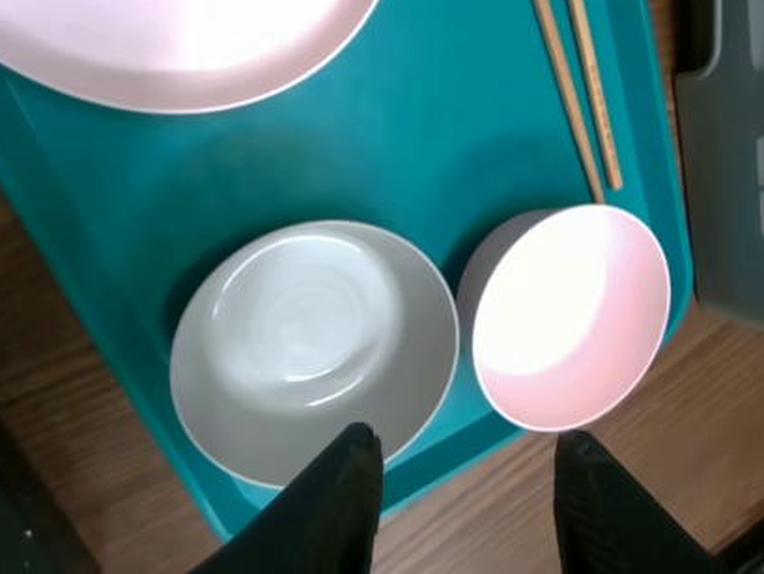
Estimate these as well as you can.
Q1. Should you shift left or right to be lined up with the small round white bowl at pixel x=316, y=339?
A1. left

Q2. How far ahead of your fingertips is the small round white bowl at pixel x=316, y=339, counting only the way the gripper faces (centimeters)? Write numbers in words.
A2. seventeen centimetres

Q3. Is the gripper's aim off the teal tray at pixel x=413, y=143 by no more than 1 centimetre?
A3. no

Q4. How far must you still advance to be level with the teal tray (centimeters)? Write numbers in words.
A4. twenty-two centimetres

